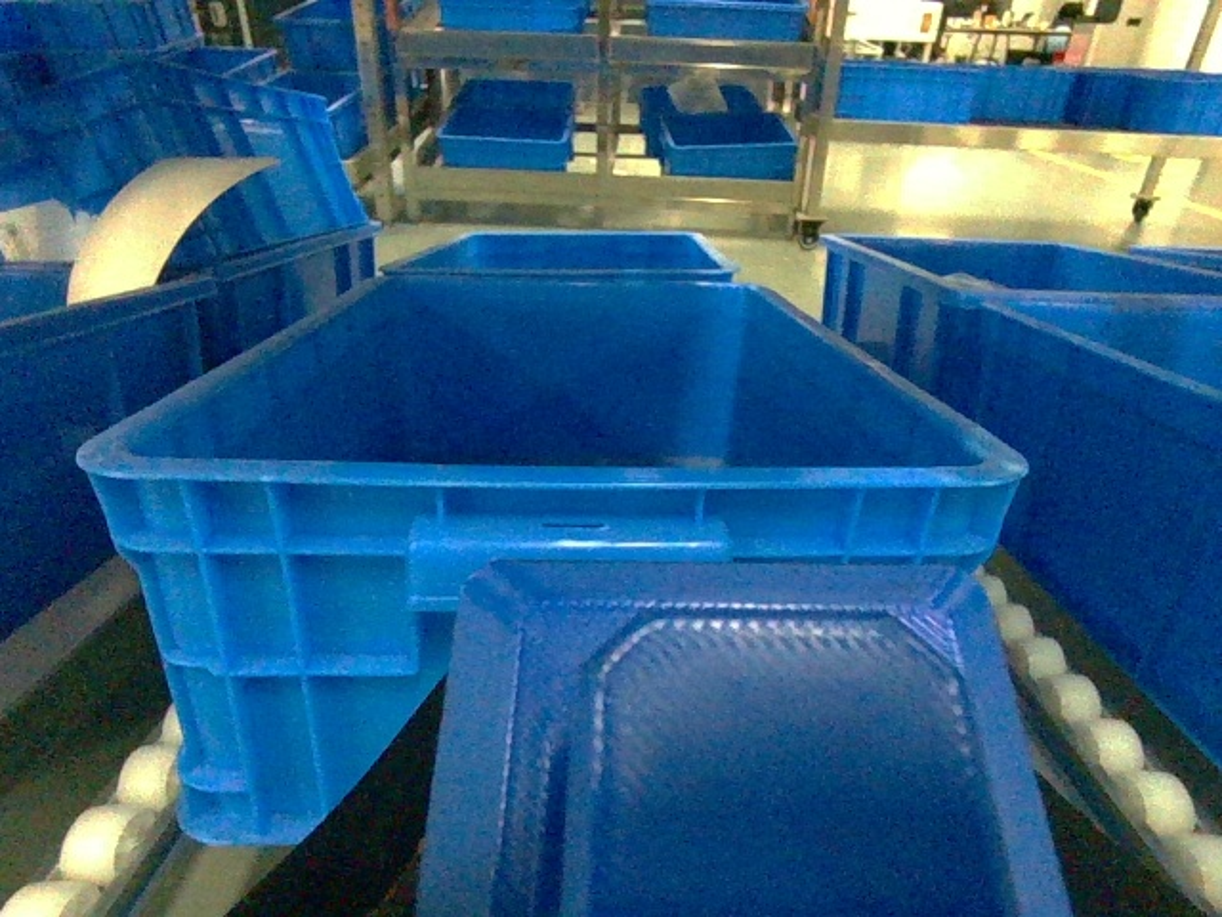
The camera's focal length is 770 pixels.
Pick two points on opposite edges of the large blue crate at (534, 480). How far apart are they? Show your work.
True size ≈ 33.9 cm
Opposite edges: (155, 633), (856, 351)
Apparent size = sqrt((856 - 155)^2 + (633 - 351)^2) = 756 px
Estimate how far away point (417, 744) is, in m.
0.07
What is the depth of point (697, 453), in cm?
67.3
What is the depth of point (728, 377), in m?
0.65
